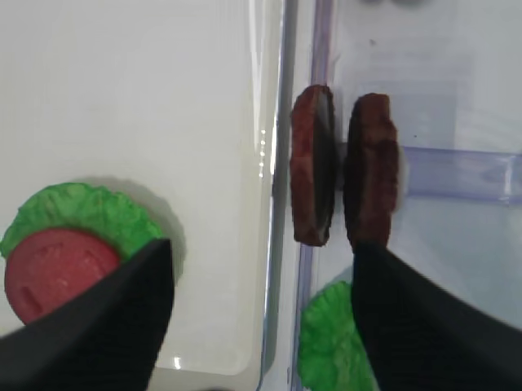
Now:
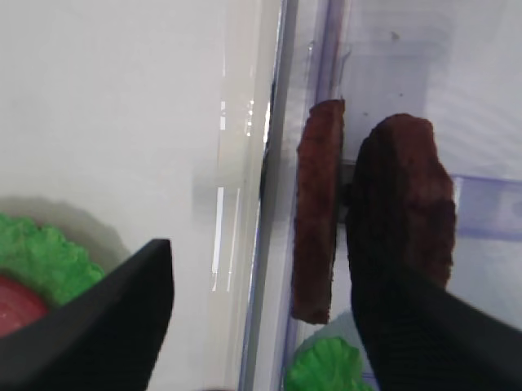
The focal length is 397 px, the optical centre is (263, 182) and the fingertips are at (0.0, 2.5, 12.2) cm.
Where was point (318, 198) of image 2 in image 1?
[303, 143]
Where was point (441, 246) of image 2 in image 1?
[387, 170]
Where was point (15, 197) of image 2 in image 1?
[92, 175]
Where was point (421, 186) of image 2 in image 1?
[372, 132]
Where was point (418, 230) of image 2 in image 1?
[371, 160]
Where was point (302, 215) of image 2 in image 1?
[293, 155]
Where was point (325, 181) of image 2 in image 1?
[308, 130]
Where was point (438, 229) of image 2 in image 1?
[385, 159]
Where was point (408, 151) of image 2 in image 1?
[368, 113]
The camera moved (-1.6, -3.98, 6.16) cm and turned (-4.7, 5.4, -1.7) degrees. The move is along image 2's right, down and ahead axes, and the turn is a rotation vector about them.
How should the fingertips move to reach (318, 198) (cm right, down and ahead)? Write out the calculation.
Match in image 1: (303, 143)
Lens distortion: small
Corrected for the turn = (303, 143) rotated by (4.7, -5.4, 1.7) degrees = (267, 111)
Disparity in y = 111 - 198 = -87 px
Pixels from centre = 111 - 182 = -71 px
Depth = (focal length * move down - pixels from centre * move ahead) / disparity = (397 * (-3.98) - (-71) * 6.16) / (-87) = (-1580.06 - (-437.36)) / (-87) = -1142.7 / (-87) = 13.1 cm
Right of the camera = (x - centre x) * depth / focal length = (318 - 263) * 13.1 / 397 = 1.8 cm
Down from the camera = (y - centre y) * depth / focal length = (198 - 182) * 13.1 / 397 = 0.5 cm
Offset = (right, down, depth) - fingertips = (1.8, 0.5, 13.1) - (0.0, 2.5, 12.2) = (1.8, -2.0, 0.9) cm
Between the fingers? no
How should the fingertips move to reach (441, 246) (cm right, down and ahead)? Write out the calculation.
Match in image 1: (387, 170)
Lens distortion: small
Corrected for the turn = (387, 170) rotated by (4.7, -5.4, 1.7) degrees = (348, 141)
Disparity in y = 141 - 246 = -105 px
Pixels from centre = 141 - 182 = -41 px
Depth = (focal length * move down - pixels from centre * move ahead) / disparity = (397 * (-3.98) - (-41) * 6.16) / (-105) = (-1580.06 - (-252.56)) / (-105) = -1327.5 / (-105) = 12.6 cm
Right of the camera = (x - centre x) * depth / focal length = (441 - 263) * 12.6 / 397 = 5.6 cm
Down from the camera = (y - centre y) * depth / focal length = (246 - 182) * 12.6 / 397 = 2.0 cm
Offset = (right, down, depth) - fingertips = (5.6, 2.0, 12.6) - (0.0, 2.5, 12.2) = (5.6, -0.5, 0.4) cm
Between the fingers? no
